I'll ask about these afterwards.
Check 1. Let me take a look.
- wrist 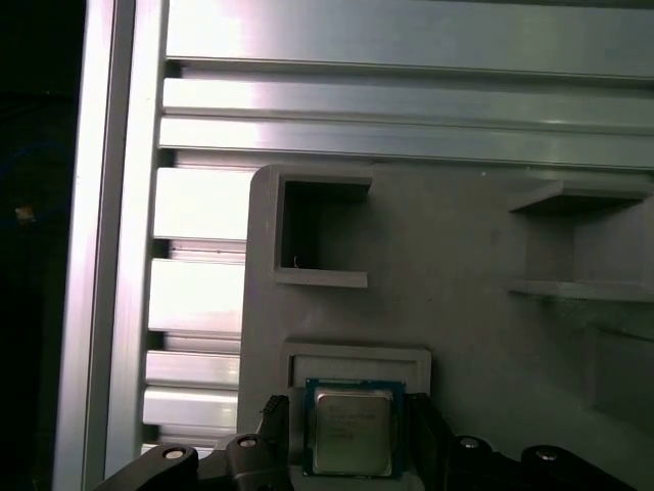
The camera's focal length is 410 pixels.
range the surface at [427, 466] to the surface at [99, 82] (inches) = 8
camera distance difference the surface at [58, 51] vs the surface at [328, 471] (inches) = 35
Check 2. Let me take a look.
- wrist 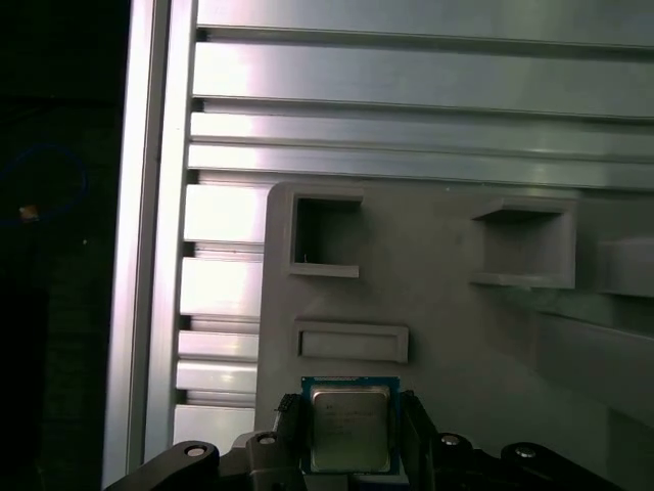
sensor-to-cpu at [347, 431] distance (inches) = 6
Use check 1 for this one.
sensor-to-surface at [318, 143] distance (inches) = 7
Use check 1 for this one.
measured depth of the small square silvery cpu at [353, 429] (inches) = 6
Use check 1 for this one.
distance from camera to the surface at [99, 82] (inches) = 7
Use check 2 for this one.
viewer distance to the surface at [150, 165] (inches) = 9
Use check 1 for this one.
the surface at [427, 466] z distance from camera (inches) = 5
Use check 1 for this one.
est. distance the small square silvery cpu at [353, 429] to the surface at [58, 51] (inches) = 51
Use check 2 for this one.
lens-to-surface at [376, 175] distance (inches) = 9
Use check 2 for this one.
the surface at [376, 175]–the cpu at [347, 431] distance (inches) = 5
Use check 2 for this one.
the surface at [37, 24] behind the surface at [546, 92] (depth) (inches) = 34
